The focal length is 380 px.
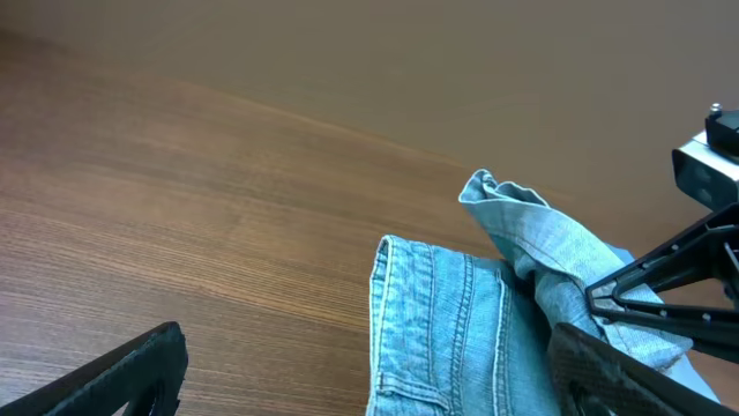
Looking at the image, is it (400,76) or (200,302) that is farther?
(400,76)

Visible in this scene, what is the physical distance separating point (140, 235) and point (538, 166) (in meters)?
0.575

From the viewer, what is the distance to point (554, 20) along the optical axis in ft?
1.624

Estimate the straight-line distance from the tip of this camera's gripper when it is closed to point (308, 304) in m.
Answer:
0.211

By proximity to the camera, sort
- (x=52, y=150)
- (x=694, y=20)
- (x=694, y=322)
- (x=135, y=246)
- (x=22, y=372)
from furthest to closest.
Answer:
(x=694, y=20), (x=52, y=150), (x=135, y=246), (x=22, y=372), (x=694, y=322)

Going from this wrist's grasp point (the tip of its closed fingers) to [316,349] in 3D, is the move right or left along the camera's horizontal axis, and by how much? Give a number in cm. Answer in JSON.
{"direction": "left", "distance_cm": 3.7}

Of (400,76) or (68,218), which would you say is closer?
(68,218)

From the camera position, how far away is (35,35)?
523 millimetres

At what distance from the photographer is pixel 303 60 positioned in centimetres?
53.6

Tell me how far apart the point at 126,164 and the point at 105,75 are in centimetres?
21.9

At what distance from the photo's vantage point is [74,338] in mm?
223

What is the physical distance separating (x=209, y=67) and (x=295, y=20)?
147 millimetres

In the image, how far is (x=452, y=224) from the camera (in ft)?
1.505

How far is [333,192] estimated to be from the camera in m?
0.436

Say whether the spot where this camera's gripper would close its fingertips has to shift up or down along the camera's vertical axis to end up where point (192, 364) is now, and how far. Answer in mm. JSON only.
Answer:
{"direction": "down", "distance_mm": 63}

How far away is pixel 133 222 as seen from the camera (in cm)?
30.8

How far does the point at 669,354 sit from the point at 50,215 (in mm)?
413

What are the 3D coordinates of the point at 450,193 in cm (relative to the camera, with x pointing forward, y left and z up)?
(52.3, -11.1, 2.2)

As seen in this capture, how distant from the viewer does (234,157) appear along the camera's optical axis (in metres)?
0.432

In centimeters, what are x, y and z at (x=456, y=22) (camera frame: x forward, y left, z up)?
(50.1, -11.5, 25.0)

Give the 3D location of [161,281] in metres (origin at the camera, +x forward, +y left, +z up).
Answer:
(0.272, 0.153, -0.053)

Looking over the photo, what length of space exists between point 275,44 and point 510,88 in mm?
346

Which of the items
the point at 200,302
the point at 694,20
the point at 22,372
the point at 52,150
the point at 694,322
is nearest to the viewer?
the point at 694,322

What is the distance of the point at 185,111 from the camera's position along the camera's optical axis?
483 millimetres

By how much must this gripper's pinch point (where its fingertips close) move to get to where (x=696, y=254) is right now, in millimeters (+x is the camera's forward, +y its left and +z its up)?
(93, -167, 11)

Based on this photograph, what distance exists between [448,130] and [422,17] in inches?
6.65

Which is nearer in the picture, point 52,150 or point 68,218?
point 68,218
